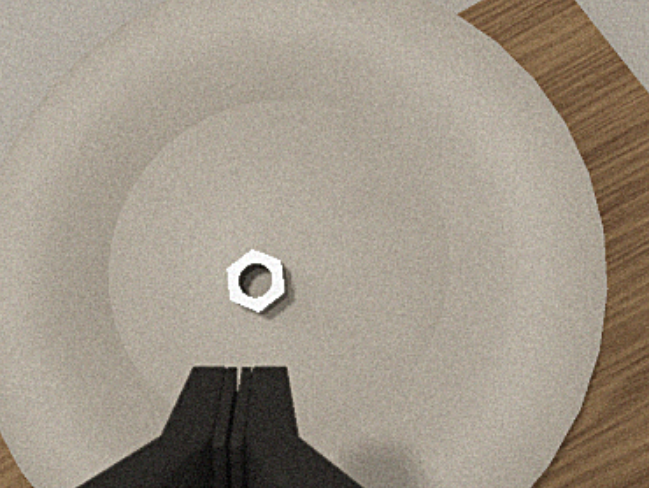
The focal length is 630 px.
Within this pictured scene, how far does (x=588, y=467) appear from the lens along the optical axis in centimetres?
21.0

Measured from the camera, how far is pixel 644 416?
0.212 meters

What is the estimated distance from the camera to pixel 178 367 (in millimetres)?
226

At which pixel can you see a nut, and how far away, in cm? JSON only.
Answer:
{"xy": [244, 271], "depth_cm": 22.5}

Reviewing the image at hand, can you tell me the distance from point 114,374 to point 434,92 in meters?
0.155

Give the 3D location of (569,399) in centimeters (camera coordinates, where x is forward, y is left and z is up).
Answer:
(19.9, -7.4, -4.7)

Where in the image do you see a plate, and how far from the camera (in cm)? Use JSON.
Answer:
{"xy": [365, 222], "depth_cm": 23.2}

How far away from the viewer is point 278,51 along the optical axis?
0.244m

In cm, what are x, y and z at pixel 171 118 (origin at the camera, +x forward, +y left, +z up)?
(24.6, 6.1, 5.0)

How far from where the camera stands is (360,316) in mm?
224

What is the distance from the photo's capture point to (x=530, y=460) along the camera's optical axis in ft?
0.644

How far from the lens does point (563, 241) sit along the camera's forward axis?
212 millimetres

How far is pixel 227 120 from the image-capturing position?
246mm

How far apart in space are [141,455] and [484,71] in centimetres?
18.4
